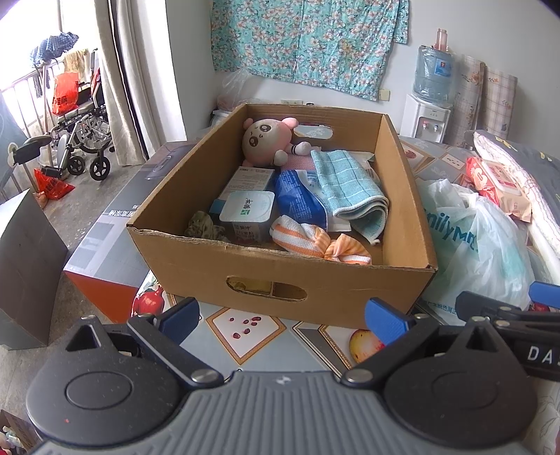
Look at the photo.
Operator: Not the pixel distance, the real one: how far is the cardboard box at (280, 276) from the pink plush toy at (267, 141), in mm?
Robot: about 304 millimeters
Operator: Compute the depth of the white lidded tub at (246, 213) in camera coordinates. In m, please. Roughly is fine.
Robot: about 0.31 meters
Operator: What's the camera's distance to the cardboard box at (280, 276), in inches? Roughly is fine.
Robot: about 9 inches
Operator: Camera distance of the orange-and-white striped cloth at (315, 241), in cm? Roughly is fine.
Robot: about 30 centimeters
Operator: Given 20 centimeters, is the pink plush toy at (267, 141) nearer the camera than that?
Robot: no
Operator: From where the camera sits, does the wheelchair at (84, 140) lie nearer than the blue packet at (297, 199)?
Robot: no
